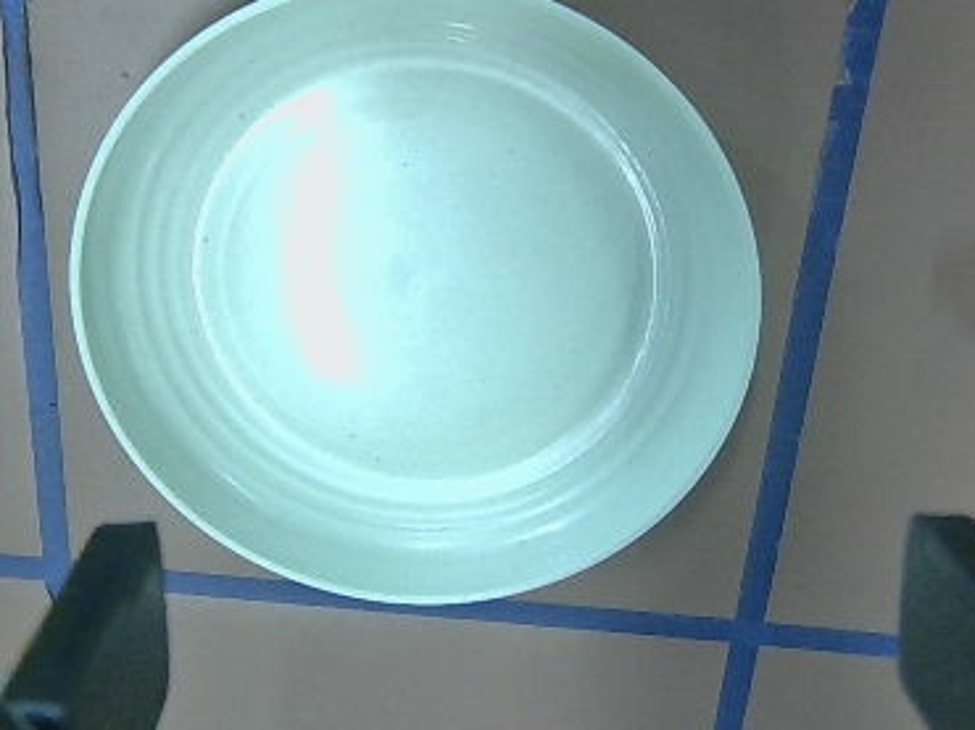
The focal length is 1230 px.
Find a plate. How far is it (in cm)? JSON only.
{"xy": [417, 280], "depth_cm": 36.6}
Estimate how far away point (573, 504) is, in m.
0.382
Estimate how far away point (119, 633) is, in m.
0.124
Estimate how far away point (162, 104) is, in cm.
33.6
